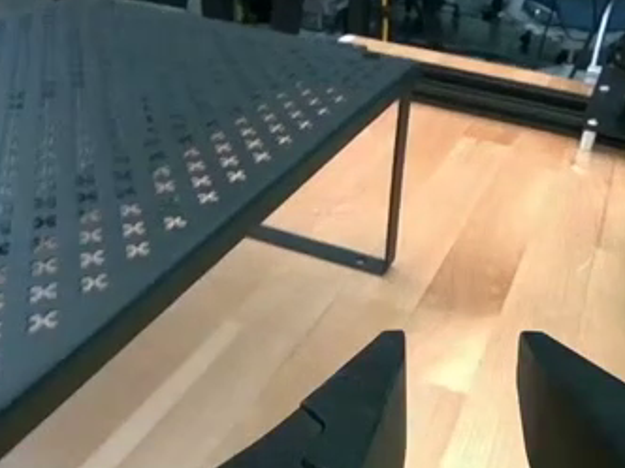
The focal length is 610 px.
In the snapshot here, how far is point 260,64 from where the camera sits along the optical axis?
0.300 meters

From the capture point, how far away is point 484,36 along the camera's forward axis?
106.40 inches

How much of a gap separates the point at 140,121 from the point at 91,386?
143 millimetres

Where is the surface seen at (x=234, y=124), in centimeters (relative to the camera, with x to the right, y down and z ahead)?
(-2.9, -4.2, 24.3)

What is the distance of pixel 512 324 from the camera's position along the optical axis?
13.59 inches

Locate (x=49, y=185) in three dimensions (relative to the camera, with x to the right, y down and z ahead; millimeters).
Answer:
(-81, -15, 205)

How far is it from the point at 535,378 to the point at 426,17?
299.4 cm

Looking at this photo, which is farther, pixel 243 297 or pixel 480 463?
pixel 243 297

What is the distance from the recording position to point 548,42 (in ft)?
7.955

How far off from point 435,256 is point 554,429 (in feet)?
1.072

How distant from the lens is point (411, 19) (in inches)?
110.97

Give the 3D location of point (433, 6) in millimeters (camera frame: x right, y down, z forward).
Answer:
(579, -1077, 2855)

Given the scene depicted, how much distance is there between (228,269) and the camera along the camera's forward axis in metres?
0.393

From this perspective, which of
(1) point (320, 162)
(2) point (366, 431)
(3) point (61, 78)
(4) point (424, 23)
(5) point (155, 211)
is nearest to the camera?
(2) point (366, 431)

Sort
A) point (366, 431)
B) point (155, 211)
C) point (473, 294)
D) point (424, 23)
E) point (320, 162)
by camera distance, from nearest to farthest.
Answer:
point (366, 431)
point (155, 211)
point (320, 162)
point (473, 294)
point (424, 23)

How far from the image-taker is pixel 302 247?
1.343 feet

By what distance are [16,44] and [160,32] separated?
6.7 cm

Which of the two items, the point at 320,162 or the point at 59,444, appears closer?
the point at 320,162

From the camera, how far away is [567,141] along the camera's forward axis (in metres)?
0.554

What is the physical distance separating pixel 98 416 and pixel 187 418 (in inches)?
1.61

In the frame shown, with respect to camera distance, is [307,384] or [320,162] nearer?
[320,162]

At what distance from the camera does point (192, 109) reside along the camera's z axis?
0.835ft

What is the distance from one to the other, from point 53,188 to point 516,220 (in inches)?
13.05
